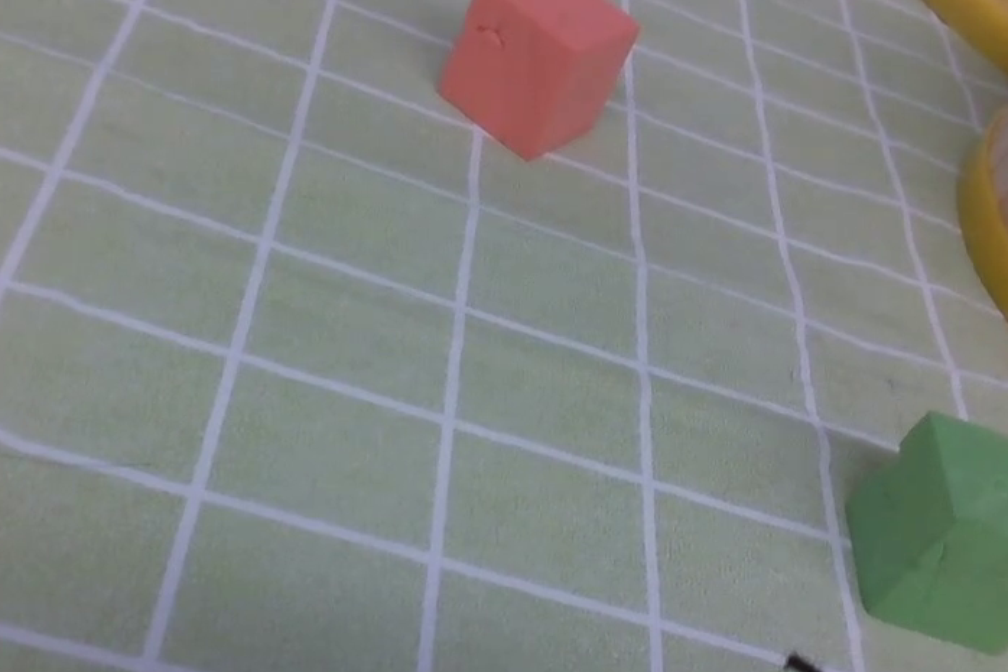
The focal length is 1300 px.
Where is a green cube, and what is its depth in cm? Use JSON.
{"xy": [965, 518], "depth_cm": 27.0}
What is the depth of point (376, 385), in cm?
28.4
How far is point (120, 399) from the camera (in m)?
0.256
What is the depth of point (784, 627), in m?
0.281
